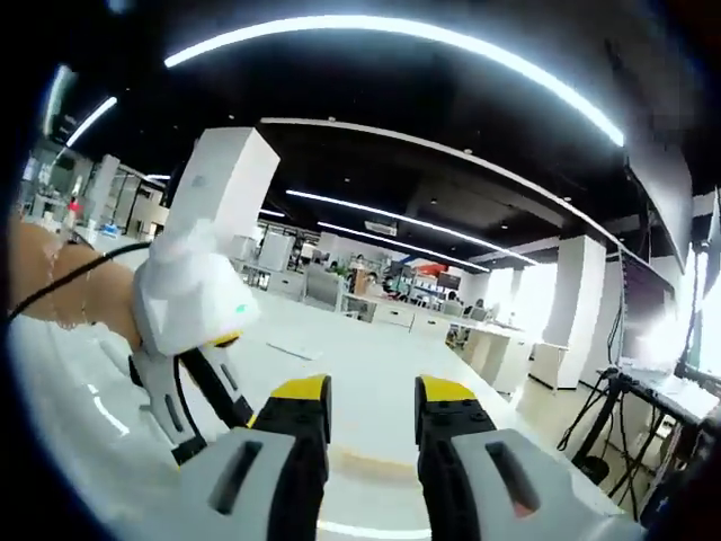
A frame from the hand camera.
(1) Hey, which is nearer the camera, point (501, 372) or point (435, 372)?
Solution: point (435, 372)
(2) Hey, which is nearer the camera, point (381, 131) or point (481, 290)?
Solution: point (381, 131)
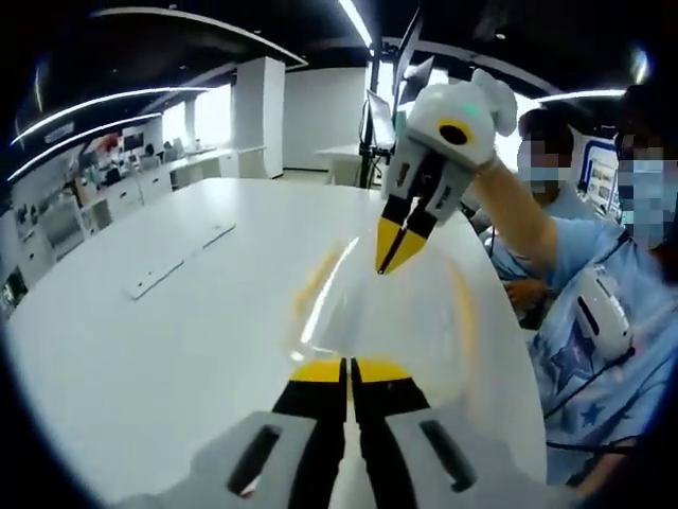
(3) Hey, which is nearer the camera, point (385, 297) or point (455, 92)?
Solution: point (455, 92)
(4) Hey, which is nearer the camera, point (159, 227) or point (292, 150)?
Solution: point (159, 227)
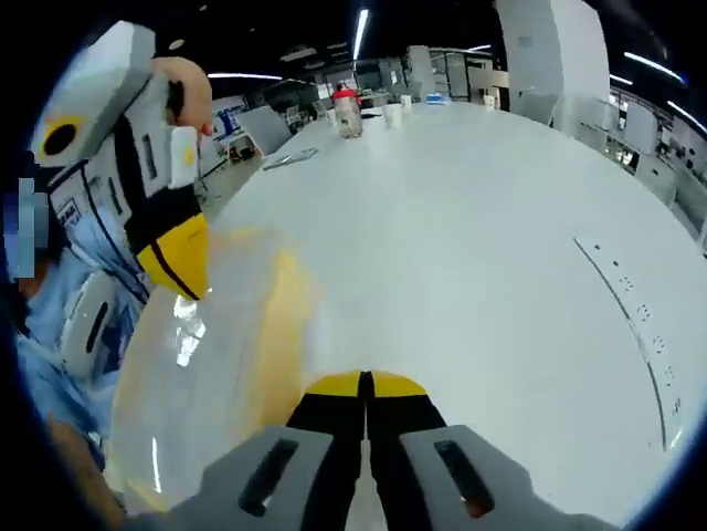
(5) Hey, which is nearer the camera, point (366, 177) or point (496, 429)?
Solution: point (496, 429)
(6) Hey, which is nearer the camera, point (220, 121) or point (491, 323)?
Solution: point (491, 323)
